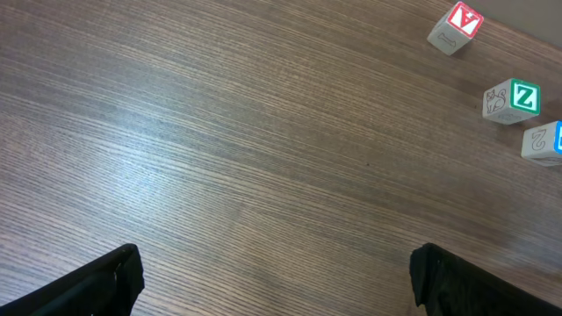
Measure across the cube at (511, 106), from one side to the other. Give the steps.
True span ≈ 4.1 cm
Edges: (511, 79), (511, 123)
Span in the image = 123 - 79 = 44 px
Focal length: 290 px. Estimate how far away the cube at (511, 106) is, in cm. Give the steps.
Distance = focal length × true span / span in the image = 290 × 4.1 / 44 = 27.0 cm
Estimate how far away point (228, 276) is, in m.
0.225
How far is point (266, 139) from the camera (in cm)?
25.0
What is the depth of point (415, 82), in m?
0.279
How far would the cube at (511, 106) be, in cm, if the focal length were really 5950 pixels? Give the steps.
Distance = focal length × true span / span in the image = 5950 × 4.1 / 44 = 554.4 cm
